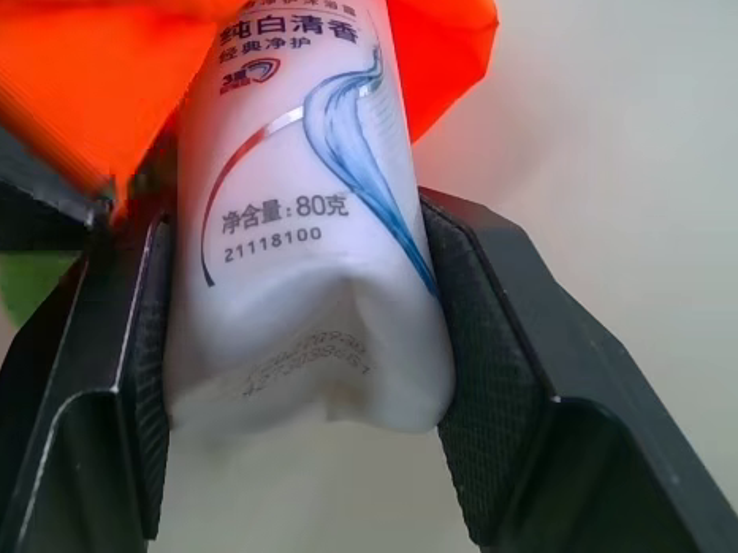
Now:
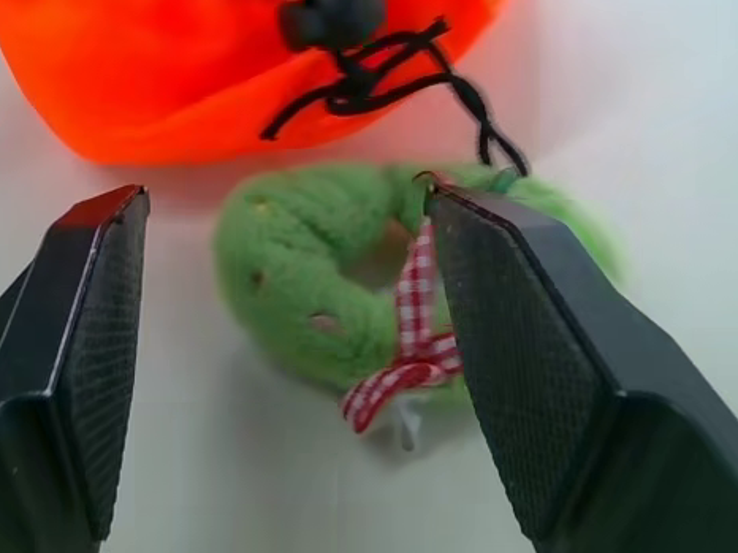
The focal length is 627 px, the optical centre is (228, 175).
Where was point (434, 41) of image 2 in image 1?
moved
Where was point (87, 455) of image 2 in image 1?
on the gripper
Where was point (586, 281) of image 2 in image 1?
on the gripper
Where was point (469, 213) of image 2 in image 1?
on the gripper
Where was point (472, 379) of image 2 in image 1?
on the gripper
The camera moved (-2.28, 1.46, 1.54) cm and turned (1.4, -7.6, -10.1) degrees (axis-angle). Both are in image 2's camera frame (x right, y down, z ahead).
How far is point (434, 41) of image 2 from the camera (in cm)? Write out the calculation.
Same point in image 1: it moved, so can't triangulate
Depth ≈ 14.2 cm
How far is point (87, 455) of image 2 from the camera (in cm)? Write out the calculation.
Same point in image 1: it moves with the camera, so can't triangulate
Depth ≈ 6.3 cm
